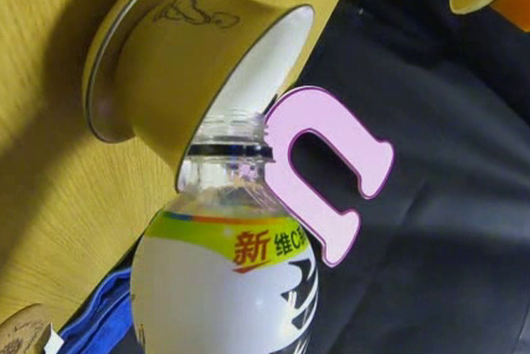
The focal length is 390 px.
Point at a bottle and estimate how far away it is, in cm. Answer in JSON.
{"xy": [226, 261], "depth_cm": 11.5}
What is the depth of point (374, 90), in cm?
82.8
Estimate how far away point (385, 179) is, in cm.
83.1
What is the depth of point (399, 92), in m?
0.819
